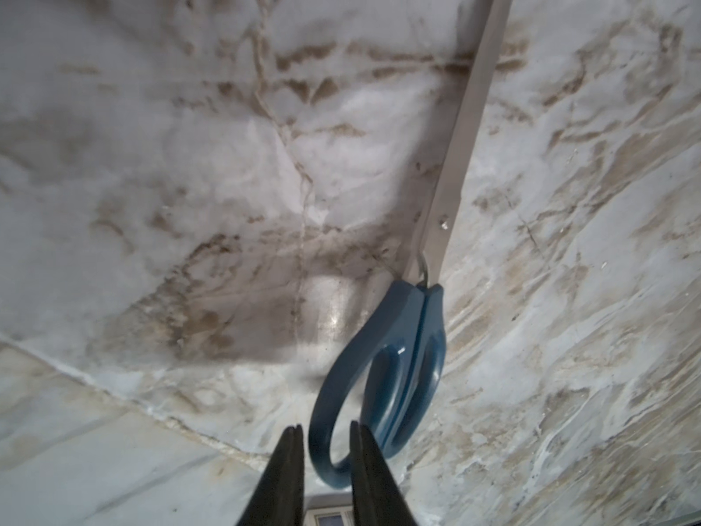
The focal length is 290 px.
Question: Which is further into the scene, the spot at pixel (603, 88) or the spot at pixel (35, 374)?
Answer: The spot at pixel (603, 88)

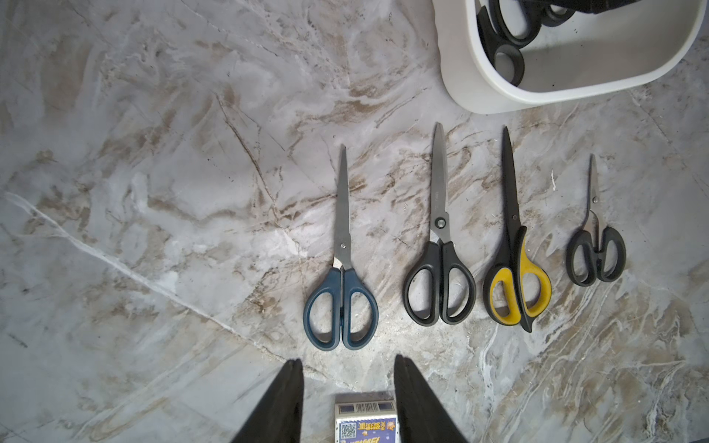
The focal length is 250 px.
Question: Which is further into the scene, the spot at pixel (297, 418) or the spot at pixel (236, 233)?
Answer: The spot at pixel (236, 233)

